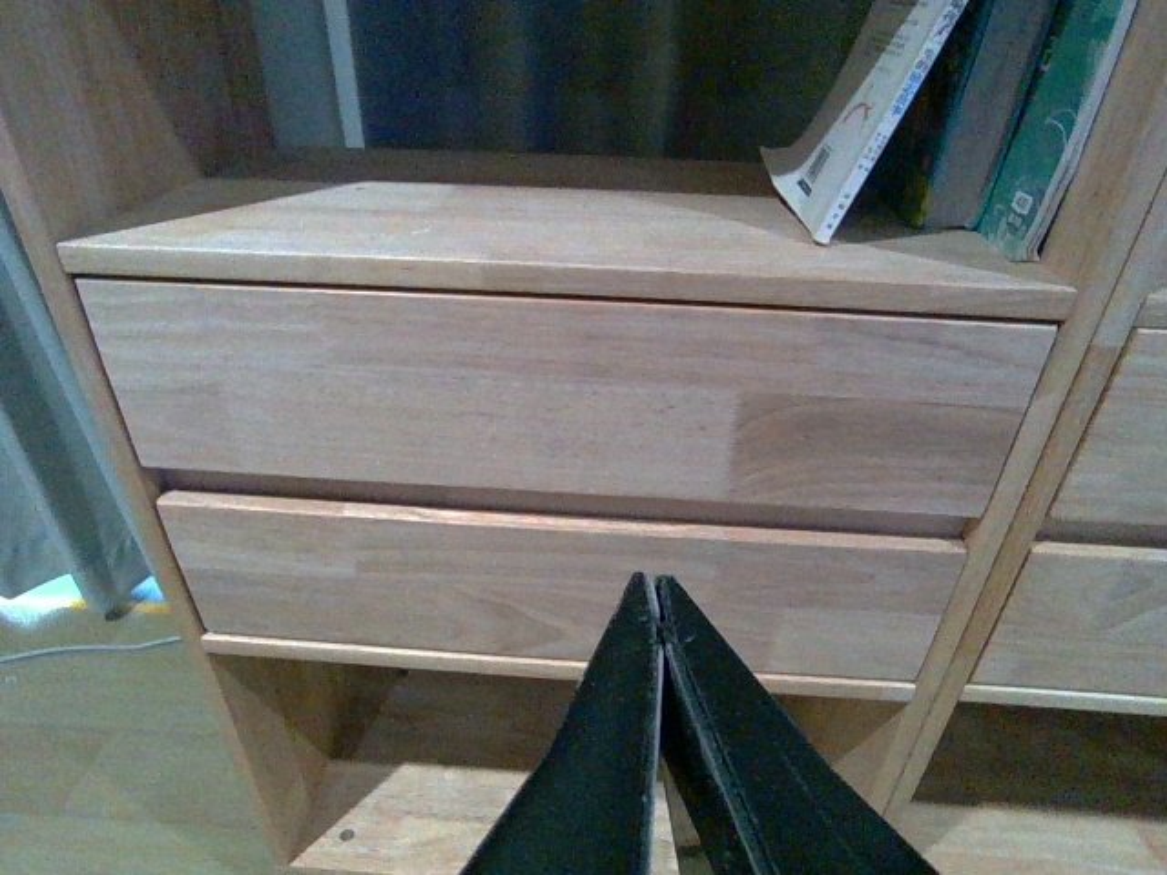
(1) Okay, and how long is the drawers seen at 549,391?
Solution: Approximately 21.5 inches
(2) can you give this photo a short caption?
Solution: wooden shelf unit with drawers and books
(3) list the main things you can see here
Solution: wooden cabinet, drawers, books, curtain, cable, black gripper
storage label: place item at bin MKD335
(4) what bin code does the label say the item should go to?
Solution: MKD335
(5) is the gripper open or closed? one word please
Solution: closed
